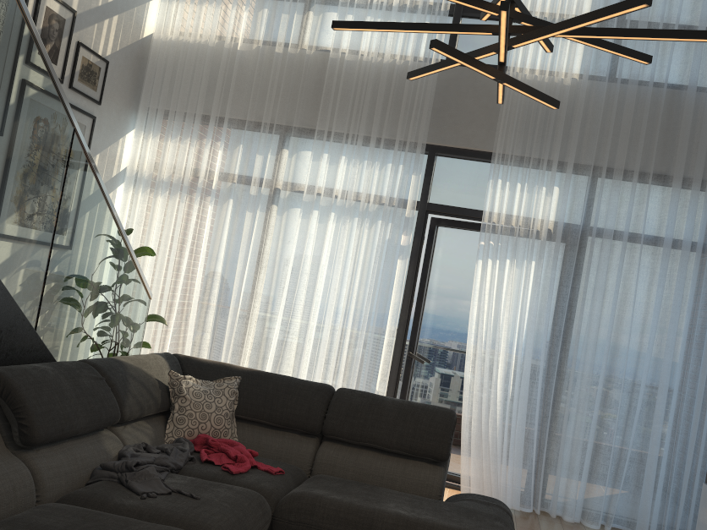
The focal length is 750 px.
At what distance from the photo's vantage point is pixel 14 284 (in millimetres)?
3010

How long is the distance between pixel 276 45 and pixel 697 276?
346cm

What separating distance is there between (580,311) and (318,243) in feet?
6.28

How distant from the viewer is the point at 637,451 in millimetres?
5170

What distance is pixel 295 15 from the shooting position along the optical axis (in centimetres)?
576

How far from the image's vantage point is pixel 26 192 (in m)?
2.99

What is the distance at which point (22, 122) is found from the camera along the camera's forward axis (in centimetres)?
289

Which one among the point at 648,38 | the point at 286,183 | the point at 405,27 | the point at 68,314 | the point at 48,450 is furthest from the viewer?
the point at 286,183

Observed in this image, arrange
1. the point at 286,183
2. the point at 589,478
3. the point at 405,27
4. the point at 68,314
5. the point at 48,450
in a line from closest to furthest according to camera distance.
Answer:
the point at 405,27 < the point at 48,450 < the point at 68,314 < the point at 589,478 < the point at 286,183

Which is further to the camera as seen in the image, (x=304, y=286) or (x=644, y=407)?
(x=304, y=286)

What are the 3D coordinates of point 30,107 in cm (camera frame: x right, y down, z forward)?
(-127, -62, 293)

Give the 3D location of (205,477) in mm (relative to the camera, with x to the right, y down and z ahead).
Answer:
(-626, 896, 3148)

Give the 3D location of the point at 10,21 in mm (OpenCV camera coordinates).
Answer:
(-1262, -896, 2735)

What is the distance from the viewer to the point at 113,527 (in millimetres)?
2304

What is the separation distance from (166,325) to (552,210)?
3.05 meters

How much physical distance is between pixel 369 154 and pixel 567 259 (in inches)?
62.8

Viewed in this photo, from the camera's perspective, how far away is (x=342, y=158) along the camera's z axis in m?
5.73

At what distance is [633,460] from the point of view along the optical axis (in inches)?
203

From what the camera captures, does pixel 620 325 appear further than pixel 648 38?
Yes

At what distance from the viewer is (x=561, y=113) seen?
208 inches

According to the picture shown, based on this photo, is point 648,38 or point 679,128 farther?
point 679,128

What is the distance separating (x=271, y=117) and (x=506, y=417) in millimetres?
2849

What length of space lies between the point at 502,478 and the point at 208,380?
2.27 meters
